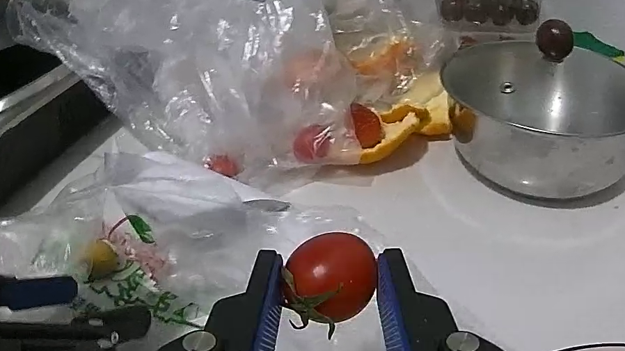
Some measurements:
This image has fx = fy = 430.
[request] Shove the yellow fruit at x=100, y=256 away from the red tomato at x=333, y=276: does it go right or left in this picture?
[reply] left
[request] If x increases rightward in the image, is the image x of the yellow fruit at x=100, y=256 minus the image x of the red tomato at x=333, y=276 negative or positive?
[reply] negative
[request] A rope from the camera is just long enough to reach the red tomato at x=333, y=276. Would it reach the yellow fruit at x=100, y=256 too?
[reply] no
